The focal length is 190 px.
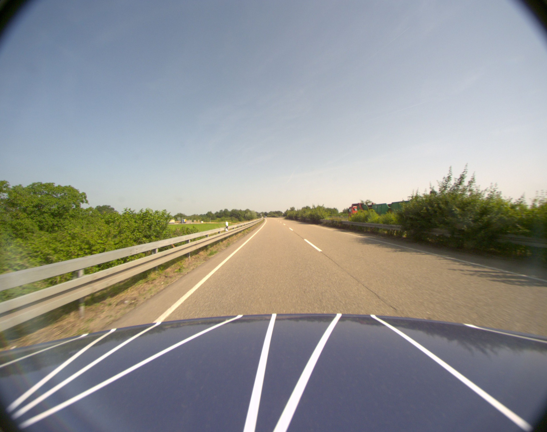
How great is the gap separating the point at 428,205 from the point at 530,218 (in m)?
3.27

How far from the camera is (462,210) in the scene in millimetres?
7261

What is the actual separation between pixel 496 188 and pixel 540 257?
2.30 meters

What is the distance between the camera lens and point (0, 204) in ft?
89.5

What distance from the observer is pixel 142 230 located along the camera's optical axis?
32.8 ft

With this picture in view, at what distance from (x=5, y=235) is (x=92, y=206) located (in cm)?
3670

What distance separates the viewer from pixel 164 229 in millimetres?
9639

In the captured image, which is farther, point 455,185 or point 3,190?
point 3,190

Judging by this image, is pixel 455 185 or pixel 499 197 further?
pixel 455 185

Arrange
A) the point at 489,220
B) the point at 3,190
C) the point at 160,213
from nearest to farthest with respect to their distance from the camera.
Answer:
the point at 489,220, the point at 160,213, the point at 3,190

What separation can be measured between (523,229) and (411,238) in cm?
471

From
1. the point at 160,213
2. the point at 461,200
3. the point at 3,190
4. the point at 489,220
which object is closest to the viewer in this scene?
the point at 489,220

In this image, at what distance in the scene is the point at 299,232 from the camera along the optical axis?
59.6ft

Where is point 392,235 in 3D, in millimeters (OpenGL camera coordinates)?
(7477, -1088, -12181)

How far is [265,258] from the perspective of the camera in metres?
7.65

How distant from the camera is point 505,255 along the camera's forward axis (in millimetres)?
6260

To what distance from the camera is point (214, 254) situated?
8599mm

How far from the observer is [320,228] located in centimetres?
2150

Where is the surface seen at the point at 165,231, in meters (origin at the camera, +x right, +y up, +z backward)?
(-5.50, -0.70, -9.72)

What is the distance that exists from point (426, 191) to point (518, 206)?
4151mm

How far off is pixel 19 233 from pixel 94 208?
85.7ft

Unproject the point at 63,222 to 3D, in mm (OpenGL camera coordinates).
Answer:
(-46413, -897, -42198)

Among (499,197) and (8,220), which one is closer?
(499,197)
